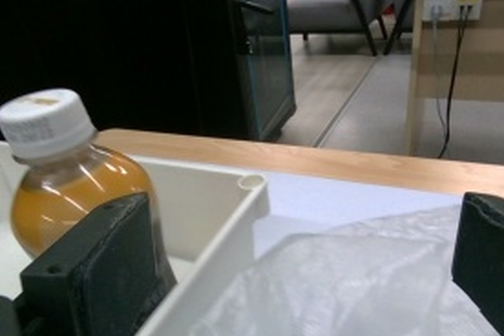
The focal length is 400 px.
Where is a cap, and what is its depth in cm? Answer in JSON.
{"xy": [42, 119], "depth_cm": 14.2}
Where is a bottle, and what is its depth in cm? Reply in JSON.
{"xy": [79, 174], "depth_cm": 15.7}
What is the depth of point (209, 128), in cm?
152.0
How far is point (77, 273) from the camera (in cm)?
6.8
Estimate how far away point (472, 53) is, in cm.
126.7
